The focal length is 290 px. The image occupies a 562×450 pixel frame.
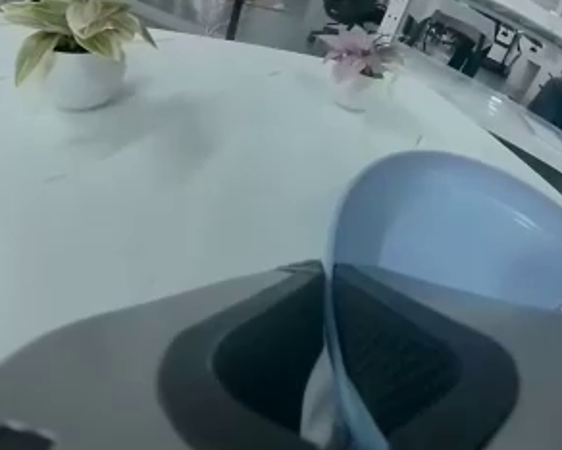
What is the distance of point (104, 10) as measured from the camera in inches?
4.77

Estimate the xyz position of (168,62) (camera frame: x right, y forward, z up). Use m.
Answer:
(-0.114, 0.243, 0.148)

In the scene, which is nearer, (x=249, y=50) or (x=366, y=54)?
(x=366, y=54)

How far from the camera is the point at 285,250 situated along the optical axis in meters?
0.15

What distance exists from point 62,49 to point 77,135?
2.14 inches

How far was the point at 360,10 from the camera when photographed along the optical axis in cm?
160.3

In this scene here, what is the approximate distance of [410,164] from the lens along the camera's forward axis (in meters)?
0.18

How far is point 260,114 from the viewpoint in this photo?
227 millimetres

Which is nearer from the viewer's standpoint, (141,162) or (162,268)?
(162,268)

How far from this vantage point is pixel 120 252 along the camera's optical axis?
0.12 m

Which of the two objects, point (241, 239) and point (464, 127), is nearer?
point (241, 239)

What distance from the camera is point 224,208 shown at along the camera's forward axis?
0.16 meters

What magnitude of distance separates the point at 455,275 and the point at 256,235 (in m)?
0.12

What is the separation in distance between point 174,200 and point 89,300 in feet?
0.20

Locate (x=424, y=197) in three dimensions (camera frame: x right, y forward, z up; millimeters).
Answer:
(98, 185, 15)

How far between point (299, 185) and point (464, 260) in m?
0.12

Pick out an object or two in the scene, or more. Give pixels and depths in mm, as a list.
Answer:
- plate [482,220]: 183 mm

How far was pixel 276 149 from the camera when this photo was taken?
201 mm
